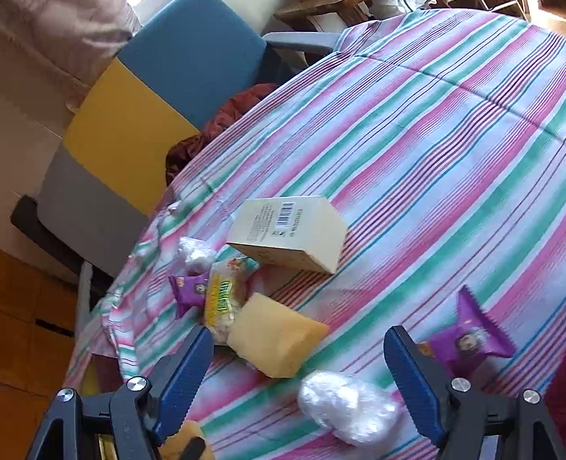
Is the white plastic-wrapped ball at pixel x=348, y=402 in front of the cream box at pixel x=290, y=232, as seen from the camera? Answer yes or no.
yes
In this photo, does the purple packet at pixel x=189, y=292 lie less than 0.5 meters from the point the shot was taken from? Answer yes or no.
yes
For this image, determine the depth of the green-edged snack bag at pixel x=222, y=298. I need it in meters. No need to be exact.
0.27 meters
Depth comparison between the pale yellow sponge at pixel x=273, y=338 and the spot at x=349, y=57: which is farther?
the spot at x=349, y=57
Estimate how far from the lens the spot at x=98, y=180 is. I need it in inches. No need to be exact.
32 inches
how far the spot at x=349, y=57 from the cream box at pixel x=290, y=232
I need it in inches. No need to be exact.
15 inches
